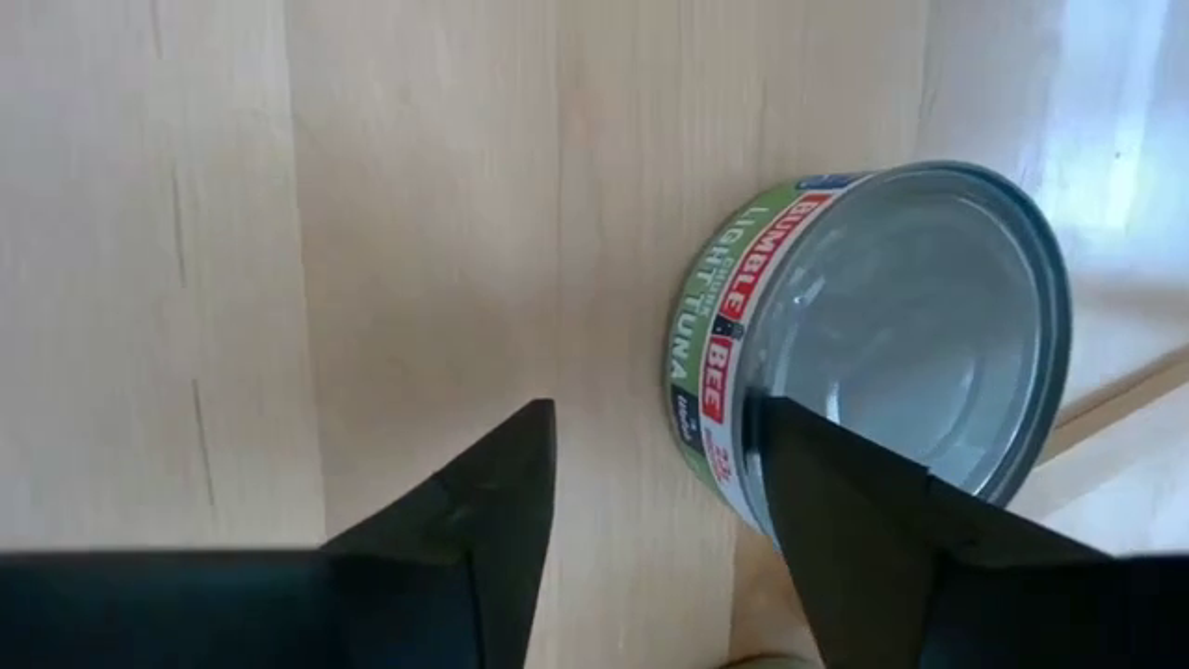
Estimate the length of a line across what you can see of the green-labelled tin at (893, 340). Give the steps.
Physical span ~ 8.9 cm
Edge pixels: (666, 372), (1069, 317)
Span in pixels = sqrt((1069 - 666)**2 + (372 - 317)**2) = 407 px
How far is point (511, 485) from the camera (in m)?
0.07
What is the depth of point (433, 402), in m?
0.12
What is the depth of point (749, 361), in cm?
10.7
